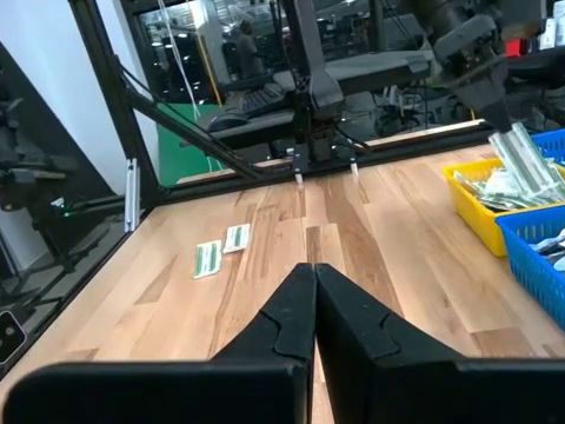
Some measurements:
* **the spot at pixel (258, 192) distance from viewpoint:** 0.73 metres
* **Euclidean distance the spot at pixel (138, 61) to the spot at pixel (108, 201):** 3.27 metres
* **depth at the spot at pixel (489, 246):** 0.40 metres
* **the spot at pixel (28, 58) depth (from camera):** 2.98 metres
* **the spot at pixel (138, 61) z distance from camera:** 3.61 metres
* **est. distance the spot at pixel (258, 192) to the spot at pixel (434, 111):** 2.83 metres
